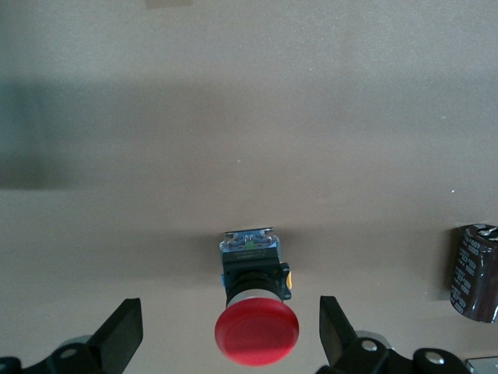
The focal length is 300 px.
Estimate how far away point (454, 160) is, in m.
0.191
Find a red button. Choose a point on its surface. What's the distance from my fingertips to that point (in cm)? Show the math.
Where the fingertips would meet: pixel (232, 304), depth ≈ 16.4 cm
Red button: pixel (257, 331), depth ≈ 13.7 cm
Ahead = object depth − fingertip depth = 13.7 − 16.4 = -2.7 cm
Right of the fingertips ≈ 1.3 cm
Down from the fingertips ≈ 0.2 cm
Total distance = √(ahead² + right² + down²) = √((-2.7)² + 1.3² + 0.2²) = 3.0 cm
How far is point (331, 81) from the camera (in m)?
0.170
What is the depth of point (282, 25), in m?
0.159
